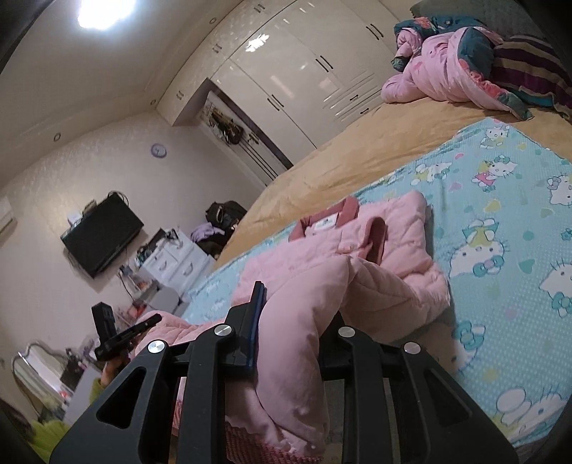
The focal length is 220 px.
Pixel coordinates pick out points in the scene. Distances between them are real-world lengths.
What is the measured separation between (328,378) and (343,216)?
0.50 metres

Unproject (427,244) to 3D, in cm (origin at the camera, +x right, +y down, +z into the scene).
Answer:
(24.6, 1.6, 32.1)

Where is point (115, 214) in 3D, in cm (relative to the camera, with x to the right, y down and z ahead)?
(-163.5, -19.8, 165.0)

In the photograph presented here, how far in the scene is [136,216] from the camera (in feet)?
5.98

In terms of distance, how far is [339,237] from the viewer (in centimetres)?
41.3

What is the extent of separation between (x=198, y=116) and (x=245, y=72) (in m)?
1.40

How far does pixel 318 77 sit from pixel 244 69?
940 mm

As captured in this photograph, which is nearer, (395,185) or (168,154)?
(395,185)

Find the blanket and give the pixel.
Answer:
(501, 250)

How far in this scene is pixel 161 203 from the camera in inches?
87.23

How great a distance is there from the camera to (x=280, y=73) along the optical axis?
213.8 cm

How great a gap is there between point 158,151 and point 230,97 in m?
1.20

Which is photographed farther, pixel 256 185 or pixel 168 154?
pixel 256 185

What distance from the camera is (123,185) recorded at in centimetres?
189.5

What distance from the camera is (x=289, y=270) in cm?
45.8

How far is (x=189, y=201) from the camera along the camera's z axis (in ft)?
8.43

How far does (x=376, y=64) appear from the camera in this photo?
1.81m

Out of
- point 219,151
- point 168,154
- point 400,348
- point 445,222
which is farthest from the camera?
point 219,151
